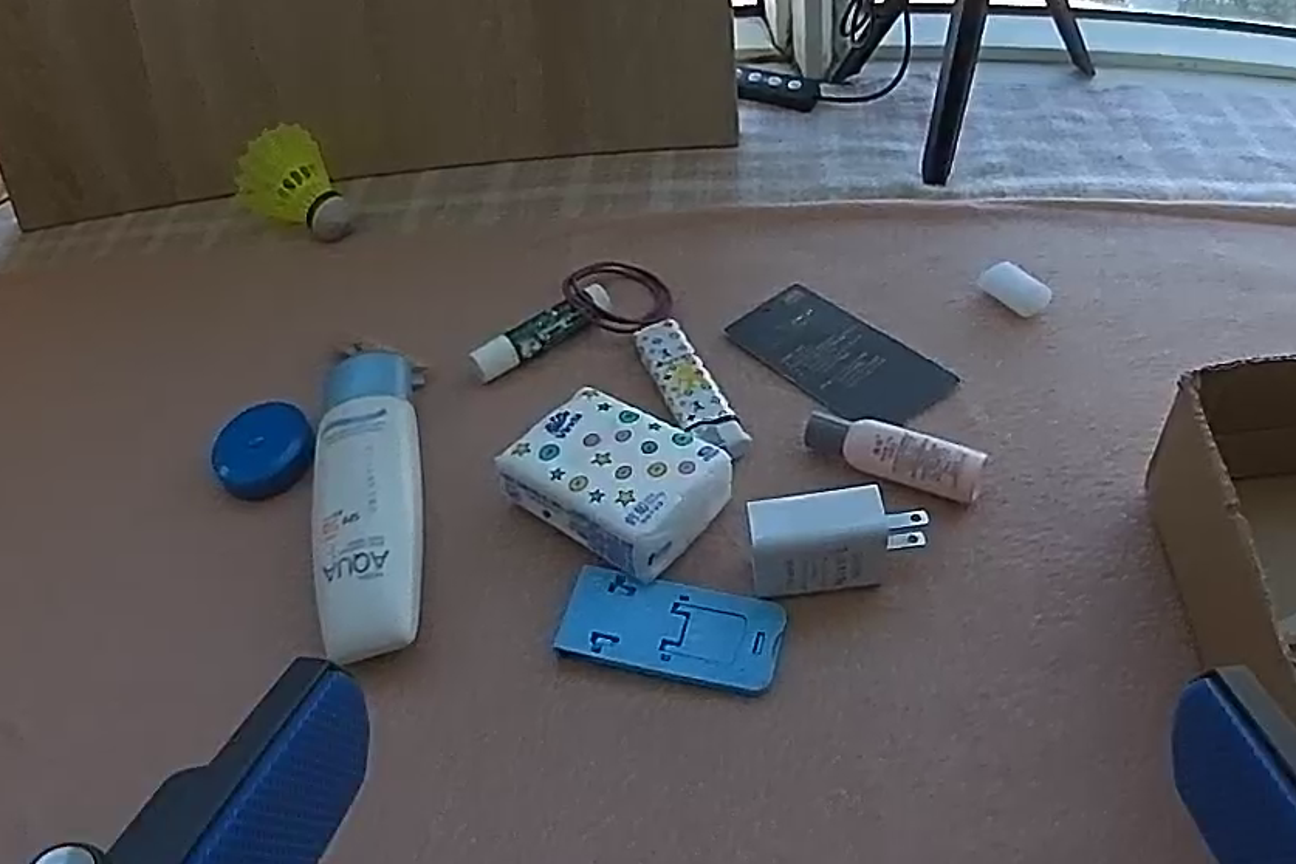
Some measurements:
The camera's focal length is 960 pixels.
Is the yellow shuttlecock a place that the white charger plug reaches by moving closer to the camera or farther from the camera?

farther

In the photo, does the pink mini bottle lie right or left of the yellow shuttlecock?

right

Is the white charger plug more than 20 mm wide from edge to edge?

yes

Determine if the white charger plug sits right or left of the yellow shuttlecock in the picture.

right

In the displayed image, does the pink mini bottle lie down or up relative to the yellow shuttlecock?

down

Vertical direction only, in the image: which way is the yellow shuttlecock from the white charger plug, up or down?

up

